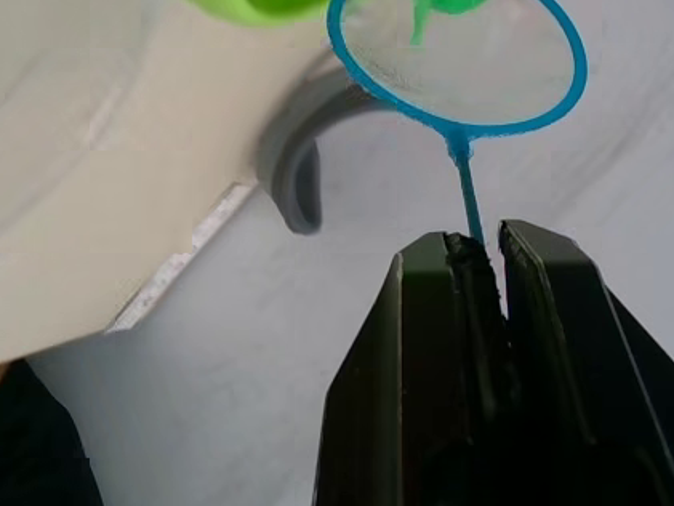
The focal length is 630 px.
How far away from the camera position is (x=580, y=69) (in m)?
0.167

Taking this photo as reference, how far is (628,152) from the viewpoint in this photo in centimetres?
58.1

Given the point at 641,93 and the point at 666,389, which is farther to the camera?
the point at 641,93

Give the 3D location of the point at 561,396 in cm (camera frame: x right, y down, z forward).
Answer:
(2.1, 1.4, 5.9)

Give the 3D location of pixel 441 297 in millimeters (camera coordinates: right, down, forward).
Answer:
(12, 5, 71)

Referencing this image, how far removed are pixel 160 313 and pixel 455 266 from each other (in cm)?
74.7

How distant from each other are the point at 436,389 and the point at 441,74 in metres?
0.121

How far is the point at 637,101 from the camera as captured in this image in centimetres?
62.0

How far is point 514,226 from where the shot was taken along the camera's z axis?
0.082m

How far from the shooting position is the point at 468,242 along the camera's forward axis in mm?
86

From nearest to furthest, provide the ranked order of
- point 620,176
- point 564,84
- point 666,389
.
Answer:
point 666,389
point 564,84
point 620,176

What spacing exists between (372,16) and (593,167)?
53.2 centimetres

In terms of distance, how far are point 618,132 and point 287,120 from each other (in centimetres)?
34.3

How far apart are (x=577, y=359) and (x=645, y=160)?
0.591m

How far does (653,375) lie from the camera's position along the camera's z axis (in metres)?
0.061

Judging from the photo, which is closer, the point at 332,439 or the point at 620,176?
the point at 332,439

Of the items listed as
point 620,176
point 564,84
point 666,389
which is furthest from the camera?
point 620,176

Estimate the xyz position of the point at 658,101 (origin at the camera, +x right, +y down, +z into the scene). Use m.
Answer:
(0.314, -0.147, 0.577)

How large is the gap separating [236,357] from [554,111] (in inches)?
25.61

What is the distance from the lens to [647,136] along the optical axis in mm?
577

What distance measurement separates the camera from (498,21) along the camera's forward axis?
0.171 m

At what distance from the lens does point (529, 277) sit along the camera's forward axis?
71 mm
